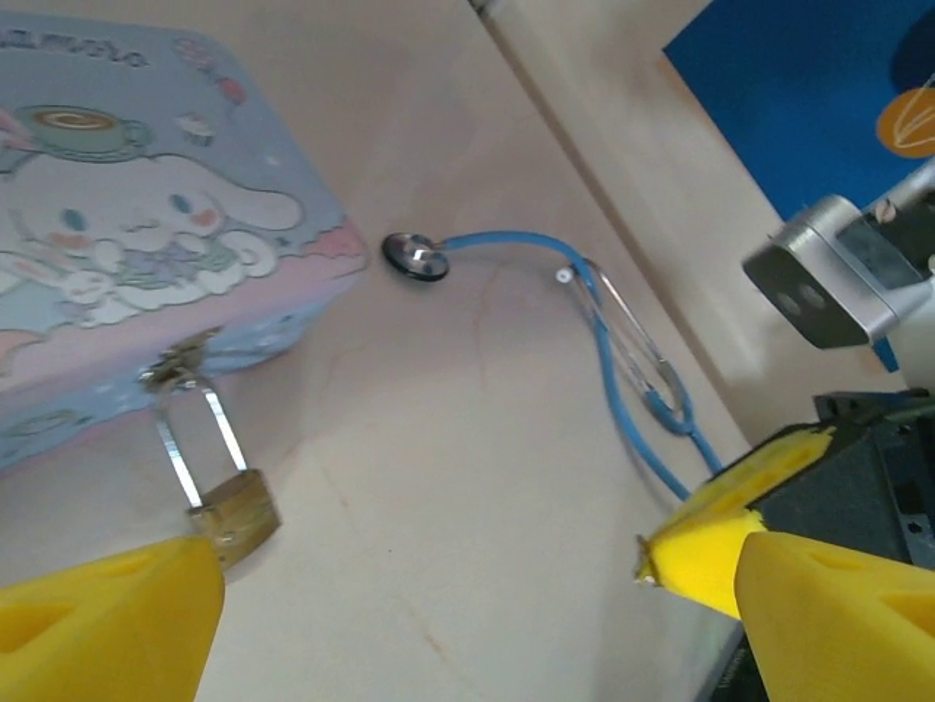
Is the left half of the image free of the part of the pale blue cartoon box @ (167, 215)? no
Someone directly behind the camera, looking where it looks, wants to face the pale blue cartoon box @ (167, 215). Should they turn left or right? left
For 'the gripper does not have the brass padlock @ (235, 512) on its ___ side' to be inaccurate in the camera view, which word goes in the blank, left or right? left
